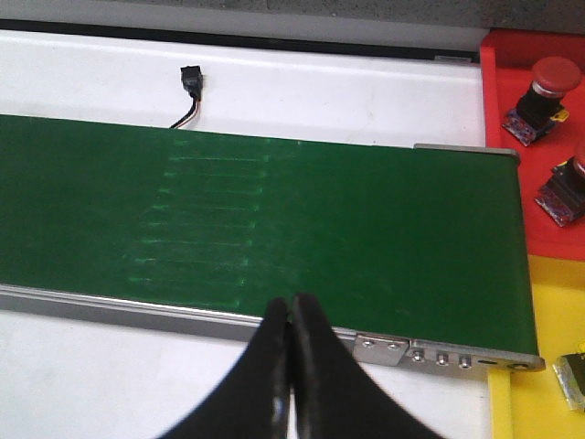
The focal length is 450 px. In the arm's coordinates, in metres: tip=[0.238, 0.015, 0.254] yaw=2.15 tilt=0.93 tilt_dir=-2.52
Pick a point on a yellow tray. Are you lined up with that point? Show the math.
Yellow tray: at (528, 404)
Going straight down, the gripper lands at: (322, 425)
Gap right in the image ≈ 0.144 m
Gap up in the image ≈ 0.018 m
Image right, in the arm's axes = (cos(yaw), sin(yaw)) = (cos(2.15), sin(2.15)) = (-0.547, 0.837)
Image up, in the arm's axes = (-sin(yaw), cos(yaw)) = (-0.837, -0.547)
Move = gap right * image right + gap up * image up = 0.144 * (-0.547, 0.837) + 0.018 * (-0.837, -0.547) = (-0.094, 0.111) m
New position = tip + move = (0.238, 0.015) + (-0.094, 0.111) = (0.144, 0.126) m
Length of the move = sqrt((-0.094)^2 + 0.111^2) = 0.145 m
Lined up (within 0.02 m)? 0.145 >= 0.02, so no
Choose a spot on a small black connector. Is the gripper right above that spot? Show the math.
Small black connector: at (192, 78)
Going straight down, the gripper lands at: (322, 425)
Gap right in the image ≈ -0.119 m
Gap up in the image ≈ 0.341 m
Image right, in the arm's axes = (cos(yaw), sin(yaw)) = (cos(2.15), sin(2.15)) = (-0.547, 0.837)
Image up, in the arm's axes = (-sin(yaw), cos(yaw)) = (-0.837, -0.547)
Move = gap right * image right + gap up * image up = -0.119 * (-0.547, 0.837) + 0.341 * (-0.837, -0.547) = (-0.220, -0.286) m
New position = tip + move = (0.238, 0.015) + (-0.220, -0.286) = (0.018, -0.271) m
Length of the move = sqrt((-0.220)^2 + (-0.286)^2) = 0.361 m
Lined up (within 0.02 m)? 0.361 >= 0.02, so no
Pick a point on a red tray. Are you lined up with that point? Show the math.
Red tray: at (508, 52)
Going straight down, the gripper lands at: (322, 425)
Gap right in the image ≈ 0.205 m
Gap up in the image ≈ 0.339 m
Image right, in the arm's axes = (cos(yaw), sin(yaw)) = (cos(2.15), sin(2.15)) = (-0.547, 0.837)
Image up, in the arm's axes = (-sin(yaw), cos(yaw)) = (-0.837, -0.547)
Move = gap right * image right + gap up * image up = 0.205 * (-0.547, 0.837) + 0.339 * (-0.837, -0.547) = (-0.396, -0.014) m
New position = tip + move = (0.238, 0.015) + (-0.396, -0.014) = (-0.158, 0.001) m
Length of the move = sqrt((-0.396)^2 + (-0.014)^2) = 0.396 m
Lined up (within 0.02 m)? 0.396 >= 0.02, so no
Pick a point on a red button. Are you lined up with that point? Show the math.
Red button: at (558, 73)
Going straight down, the gripper lands at: (322, 425)
Gap right in the image ≈ 0.205 m
Gap up in the image ≈ 0.251 m
Image right, in the arm's axes = (cos(yaw), sin(yaw)) = (cos(2.15), sin(2.15)) = (-0.547, 0.837)
Image up, in the arm's axes = (-sin(yaw), cos(yaw)) = (-0.837, -0.547)
Move = gap right * image right + gap up * image up = 0.205 * (-0.547, 0.837) + 0.251 * (-0.837, -0.547) = (-0.322, 0.034) m
New position = tip + move = (0.238, 0.015) + (-0.322, 0.034) = (-0.084, 0.049) m
Length of the move = sqrt((-0.322)^2 + 0.034^2) = 0.324 m
Lined up (within 0.02 m)? 0.324 >= 0.02, so no
